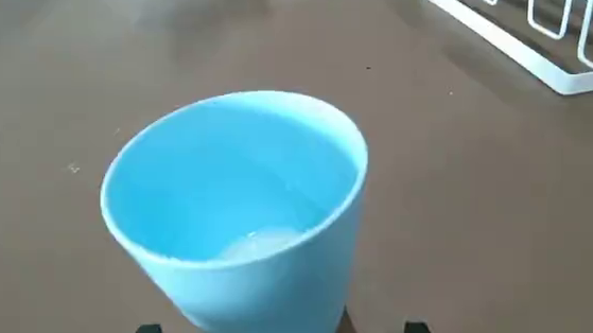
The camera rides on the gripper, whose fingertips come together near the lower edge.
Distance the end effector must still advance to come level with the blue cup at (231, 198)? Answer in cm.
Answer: 1.4 centimetres
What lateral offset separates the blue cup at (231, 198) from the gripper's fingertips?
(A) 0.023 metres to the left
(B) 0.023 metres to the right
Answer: (A) 0.023 metres to the left
